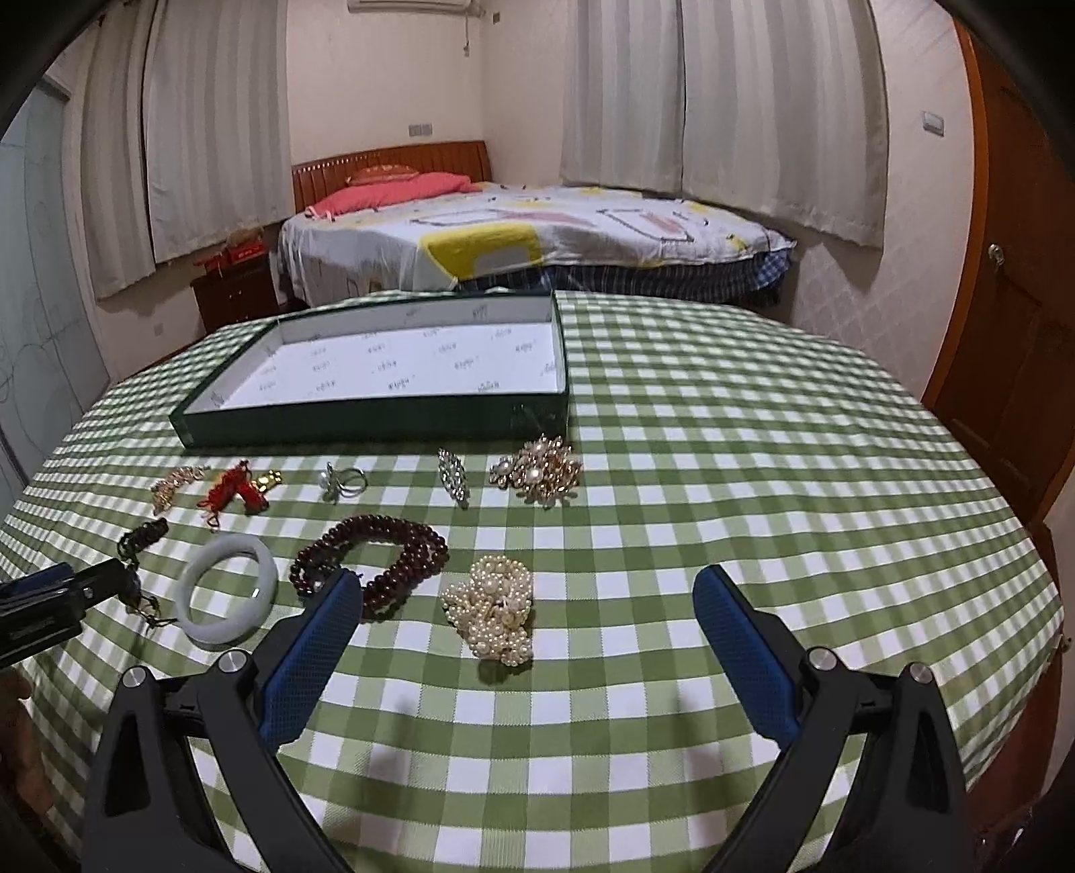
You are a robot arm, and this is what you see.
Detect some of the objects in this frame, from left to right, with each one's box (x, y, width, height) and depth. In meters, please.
- green box: [170, 290, 399, 159]; 0.343 m
- white jade bangle: [174, 533, 103, 113]; 0.156 m
- bed: [279, 142, 515, 164]; 0.717 m
- dark red bead bracelet: [290, 514, 158, 102]; 0.188 m
- red pillow: [306, 173, 175, 46]; 1.692 m
- silver pearl ring: [318, 463, 51, 40]; 0.227 m
- red pillow: [346, 165, 74, 21]; 1.795 m
- pearl necklace: [442, 555, 91, 112]; 0.152 m
- pearl flower brooch: [489, 434, 93, 74]; 0.223 m

